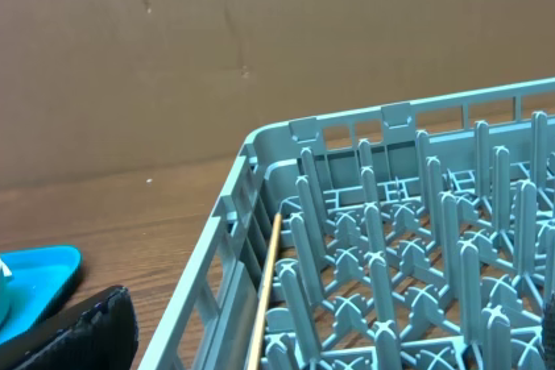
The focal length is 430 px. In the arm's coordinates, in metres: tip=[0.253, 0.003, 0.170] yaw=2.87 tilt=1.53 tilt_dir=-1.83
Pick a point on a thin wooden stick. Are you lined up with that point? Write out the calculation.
Thin wooden stick: at (255, 353)
Going straight down, the gripper lands: below the image
Gap right in the image ≈ -0.085 m
Gap up in the image ≈ 0.124 m
Image right, in the arm's axes = (cos(yaw), sin(yaw)) = (cos(2.87), sin(2.87)) = (-0.963, 0.268)
Image up, in the arm's axes = (-sin(yaw), cos(yaw)) = (-0.268, -0.963)
Move = gap right × image right + gap up × image up = -0.085 × (-0.963, 0.268) + 0.124 × (-0.268, -0.963) = (0.049, -0.142) m
New position = tip + move = (0.253, 0.003) + (0.049, -0.142) = (0.302, -0.139) m
Length of the move = √(0.049² + (-0.142)²) = 0.150 m
Lined up (within 0.02 m)? 0.150 ≥ 0.02, so no
